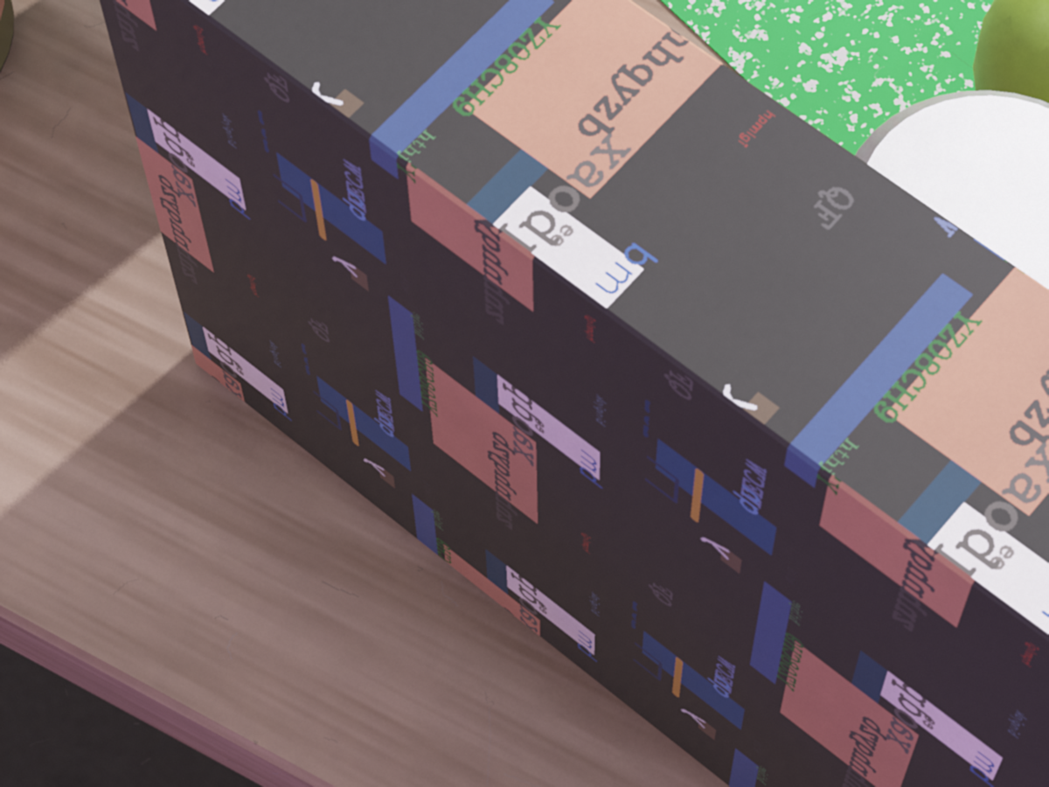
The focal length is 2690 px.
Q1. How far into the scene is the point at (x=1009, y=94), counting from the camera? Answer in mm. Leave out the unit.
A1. 589

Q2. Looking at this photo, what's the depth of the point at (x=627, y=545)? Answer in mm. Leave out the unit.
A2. 569

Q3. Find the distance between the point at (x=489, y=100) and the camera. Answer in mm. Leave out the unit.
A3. 508

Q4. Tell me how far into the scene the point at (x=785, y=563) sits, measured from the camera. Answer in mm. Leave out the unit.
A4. 515

